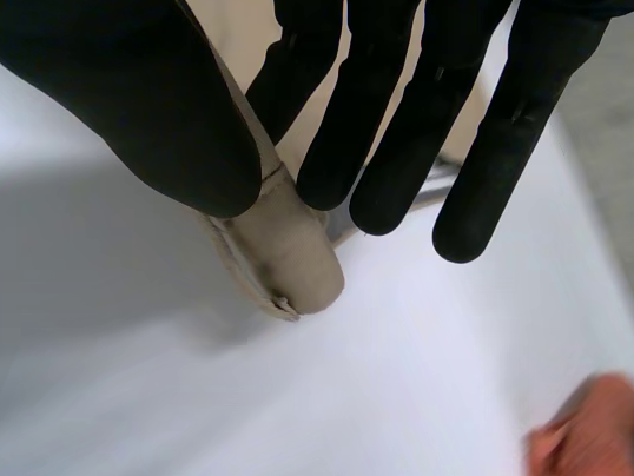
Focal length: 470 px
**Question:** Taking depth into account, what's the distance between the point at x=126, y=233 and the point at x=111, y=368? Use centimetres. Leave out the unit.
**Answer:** 5.5

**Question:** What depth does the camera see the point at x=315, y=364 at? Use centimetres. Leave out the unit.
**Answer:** 23.9

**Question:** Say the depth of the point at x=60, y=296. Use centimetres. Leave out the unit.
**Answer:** 16.4

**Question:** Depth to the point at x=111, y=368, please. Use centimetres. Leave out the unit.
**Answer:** 16.7

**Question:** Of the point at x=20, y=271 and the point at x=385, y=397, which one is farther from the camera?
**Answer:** point at x=385, y=397

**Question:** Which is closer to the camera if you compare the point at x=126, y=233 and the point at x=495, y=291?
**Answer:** point at x=126, y=233

